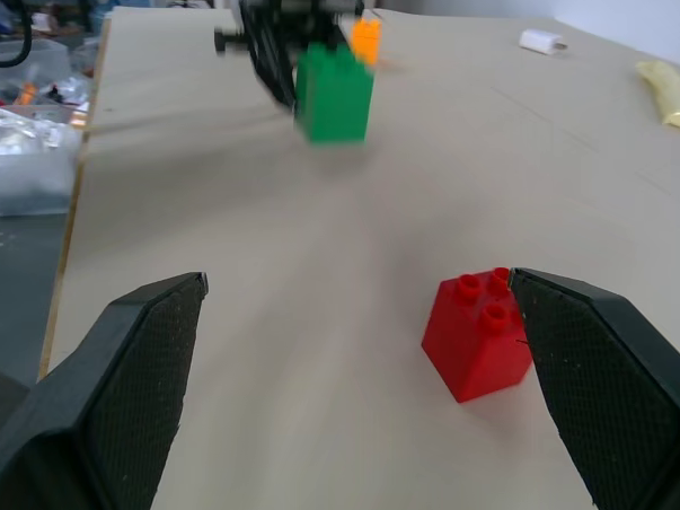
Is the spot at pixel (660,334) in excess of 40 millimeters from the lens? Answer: yes
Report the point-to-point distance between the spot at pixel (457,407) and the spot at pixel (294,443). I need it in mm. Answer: 71 millimeters
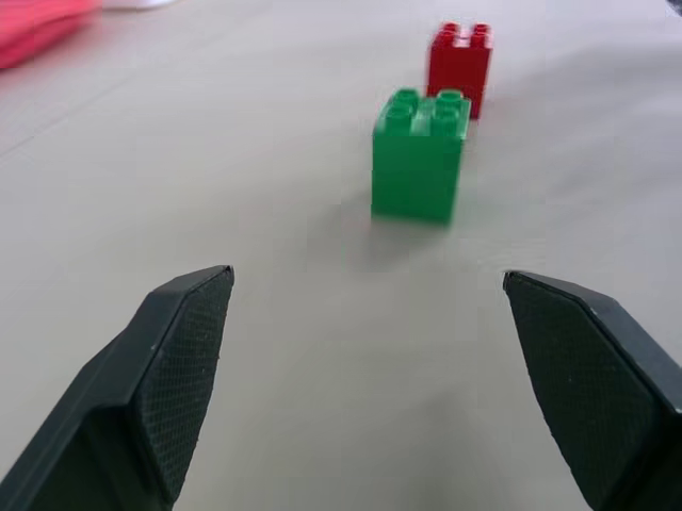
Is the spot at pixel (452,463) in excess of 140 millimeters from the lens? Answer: no
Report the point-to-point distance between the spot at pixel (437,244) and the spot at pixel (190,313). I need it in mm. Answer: 111 millimeters
